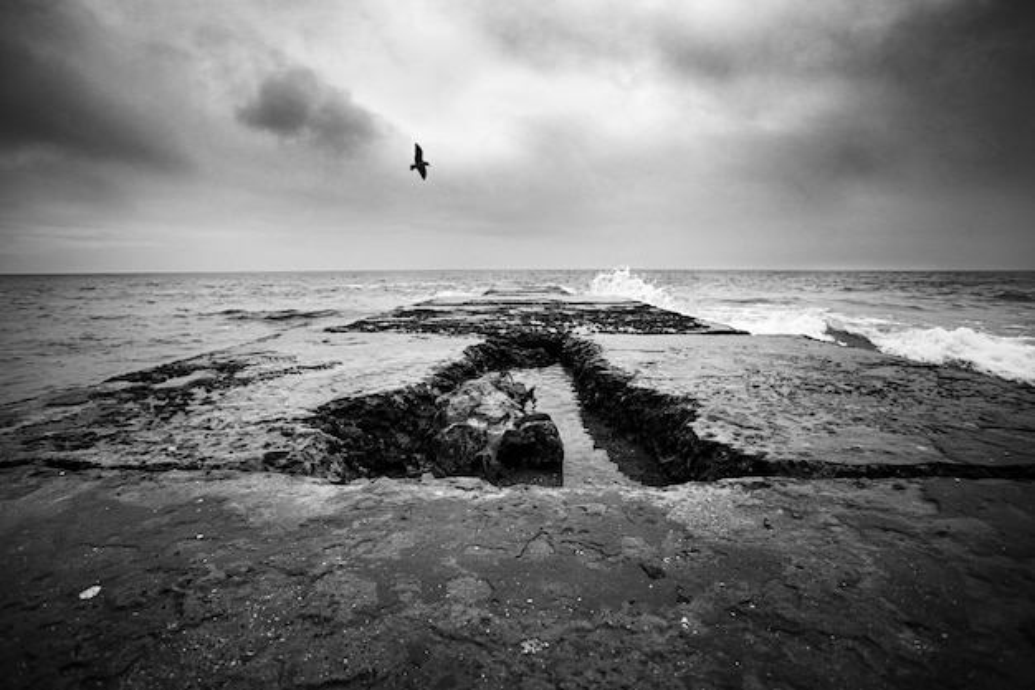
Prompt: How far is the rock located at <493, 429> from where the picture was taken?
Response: 3.54 meters

